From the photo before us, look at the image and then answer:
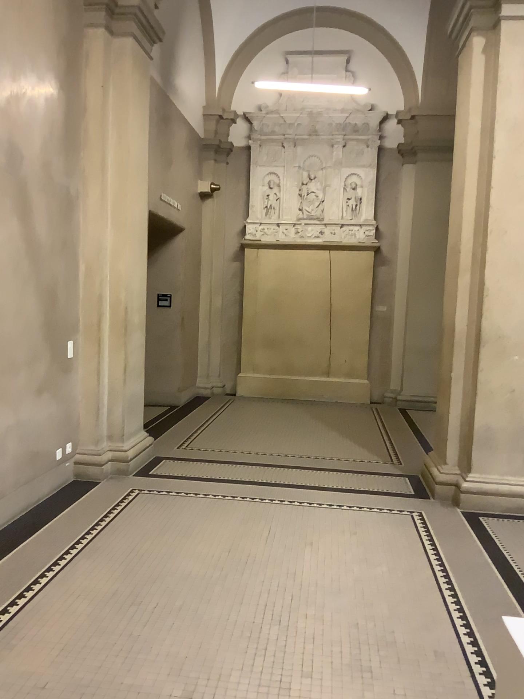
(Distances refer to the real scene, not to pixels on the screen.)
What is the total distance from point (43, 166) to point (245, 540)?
317cm

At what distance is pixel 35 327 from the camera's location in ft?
14.5

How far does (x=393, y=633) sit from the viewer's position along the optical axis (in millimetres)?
2875

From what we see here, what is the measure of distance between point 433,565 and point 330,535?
735mm

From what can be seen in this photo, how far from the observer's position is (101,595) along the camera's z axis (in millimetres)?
3133

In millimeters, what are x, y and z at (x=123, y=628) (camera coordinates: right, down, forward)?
(-675, 1398, 2836)

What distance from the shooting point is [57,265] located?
16.0 ft

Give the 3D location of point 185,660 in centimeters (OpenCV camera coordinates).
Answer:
(-34, 143, 260)

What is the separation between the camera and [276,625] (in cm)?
291

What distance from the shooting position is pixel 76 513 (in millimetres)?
4230

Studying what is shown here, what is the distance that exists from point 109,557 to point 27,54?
3.44 m

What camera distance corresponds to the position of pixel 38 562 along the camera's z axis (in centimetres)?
345

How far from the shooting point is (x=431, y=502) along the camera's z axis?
4746mm

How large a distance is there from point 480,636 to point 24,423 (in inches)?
129

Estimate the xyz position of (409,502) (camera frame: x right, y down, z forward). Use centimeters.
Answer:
(121, 131, 473)

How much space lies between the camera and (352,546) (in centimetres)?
389
